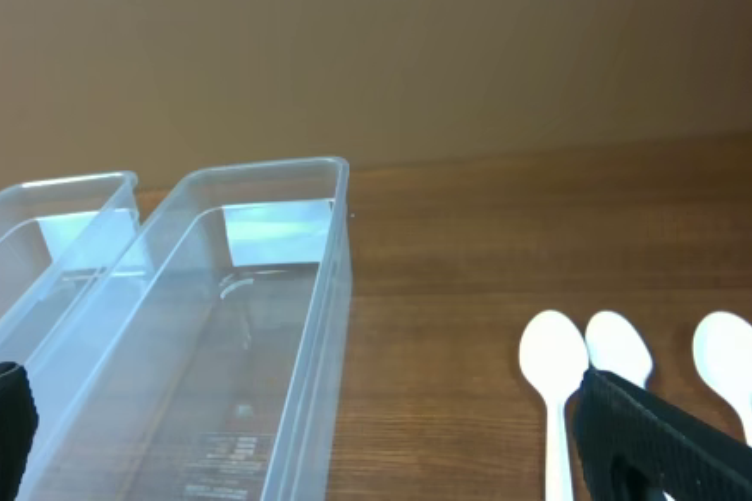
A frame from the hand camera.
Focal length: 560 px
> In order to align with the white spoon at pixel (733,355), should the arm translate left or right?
right
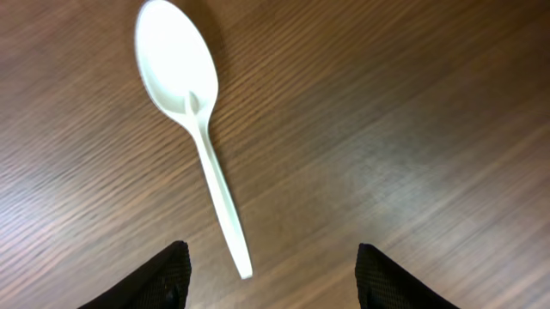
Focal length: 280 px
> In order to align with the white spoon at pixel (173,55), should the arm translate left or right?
left
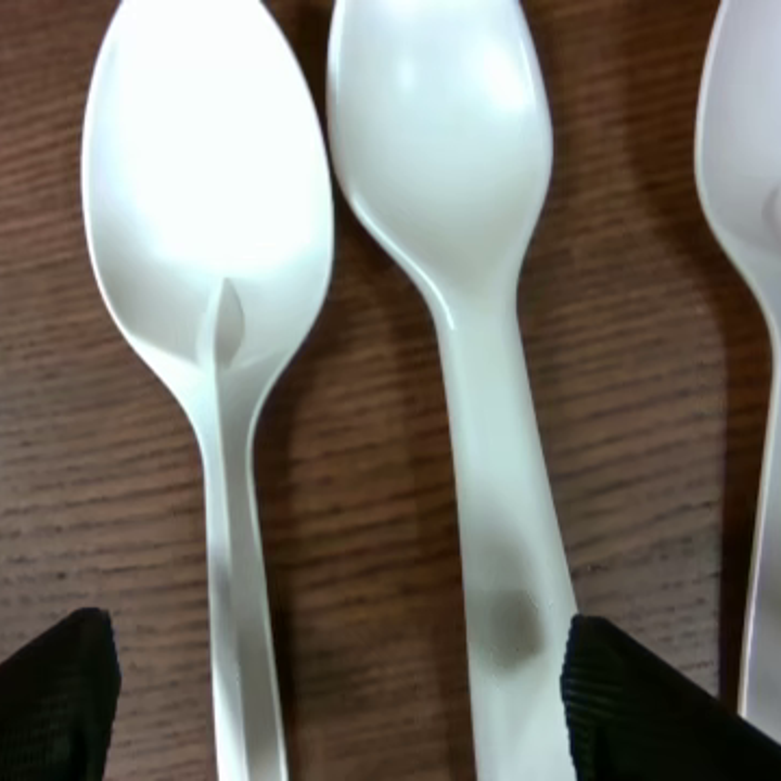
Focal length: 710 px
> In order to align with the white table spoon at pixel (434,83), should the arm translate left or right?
right
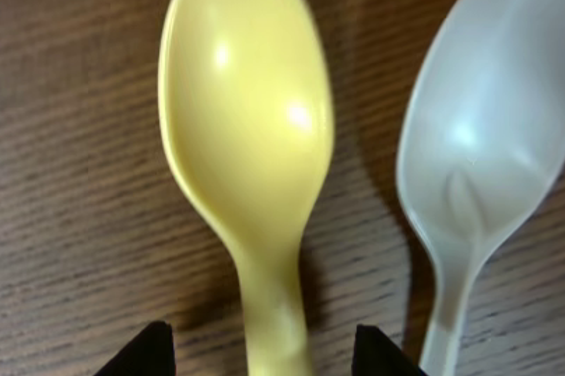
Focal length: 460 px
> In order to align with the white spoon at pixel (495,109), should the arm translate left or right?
right
